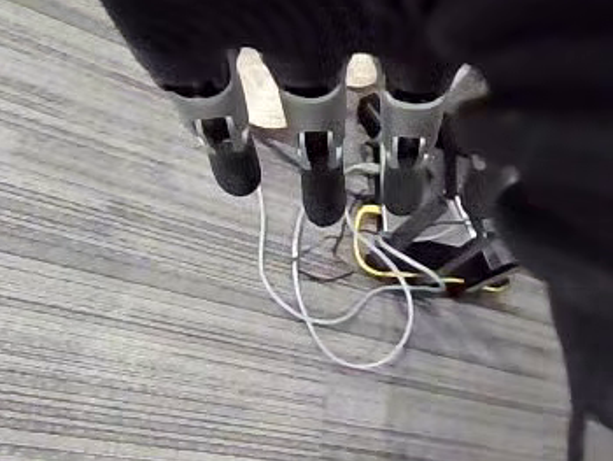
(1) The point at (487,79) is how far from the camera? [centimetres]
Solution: 6.2cm.
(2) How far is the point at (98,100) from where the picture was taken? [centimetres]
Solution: 70.5cm.
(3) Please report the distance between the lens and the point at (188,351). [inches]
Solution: 24.3in.
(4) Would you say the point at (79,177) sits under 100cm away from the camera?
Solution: Yes.
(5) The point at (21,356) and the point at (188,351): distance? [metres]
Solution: 0.156m.
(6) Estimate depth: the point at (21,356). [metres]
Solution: 0.564m.
